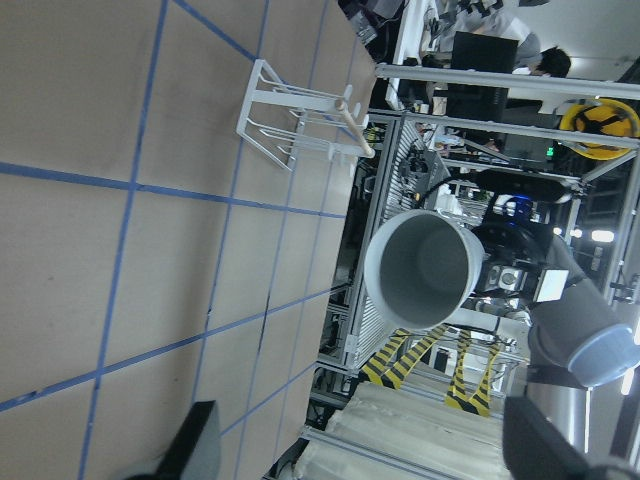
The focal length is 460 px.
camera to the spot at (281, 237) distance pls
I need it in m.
1.118 m
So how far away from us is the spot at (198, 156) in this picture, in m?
0.777 m
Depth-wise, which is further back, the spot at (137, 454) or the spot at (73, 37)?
the spot at (137, 454)
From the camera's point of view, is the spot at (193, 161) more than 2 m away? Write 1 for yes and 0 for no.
0
